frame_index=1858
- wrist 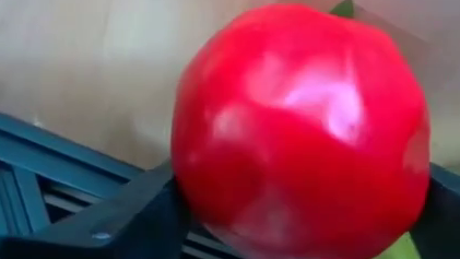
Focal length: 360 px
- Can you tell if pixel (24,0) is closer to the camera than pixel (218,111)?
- No.
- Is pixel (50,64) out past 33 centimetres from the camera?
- No.
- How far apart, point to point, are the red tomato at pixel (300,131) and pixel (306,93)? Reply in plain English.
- It's about 0.8 centimetres.
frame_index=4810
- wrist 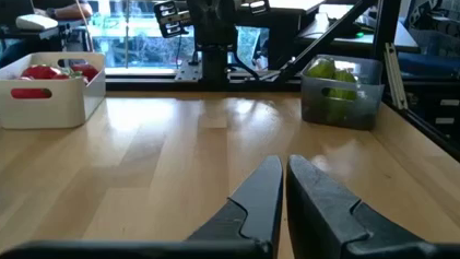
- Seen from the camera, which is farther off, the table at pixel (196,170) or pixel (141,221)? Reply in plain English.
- Probably the table at pixel (196,170).
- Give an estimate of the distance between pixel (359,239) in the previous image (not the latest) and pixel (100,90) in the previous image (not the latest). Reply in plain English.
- Looks like 12.6 centimetres.
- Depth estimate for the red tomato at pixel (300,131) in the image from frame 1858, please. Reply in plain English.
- I'd estimate 7.1 centimetres.
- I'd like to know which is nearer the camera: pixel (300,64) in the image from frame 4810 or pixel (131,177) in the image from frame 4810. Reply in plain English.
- Pixel (131,177) in the image from frame 4810 is the nearer one.
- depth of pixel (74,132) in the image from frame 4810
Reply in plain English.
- The camera is 57.6 centimetres from pixel (74,132) in the image from frame 4810.
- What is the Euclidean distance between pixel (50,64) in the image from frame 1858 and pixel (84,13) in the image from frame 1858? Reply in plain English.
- Roughly 3.4 centimetres.
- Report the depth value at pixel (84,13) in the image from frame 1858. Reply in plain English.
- 13.5 centimetres.
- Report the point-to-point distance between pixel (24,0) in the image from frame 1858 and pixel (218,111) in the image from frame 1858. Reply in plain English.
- I get 10.6 centimetres.
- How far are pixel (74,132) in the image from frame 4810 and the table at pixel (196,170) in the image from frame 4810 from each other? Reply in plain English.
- Close to 23.0 centimetres.
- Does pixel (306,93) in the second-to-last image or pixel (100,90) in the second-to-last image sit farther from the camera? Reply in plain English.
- Pixel (100,90) in the second-to-last image is more distant.
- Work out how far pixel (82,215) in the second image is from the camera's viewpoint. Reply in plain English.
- Close to 38.5 centimetres.
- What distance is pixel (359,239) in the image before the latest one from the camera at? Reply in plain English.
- It's roughly 7.8 centimetres from the lens.
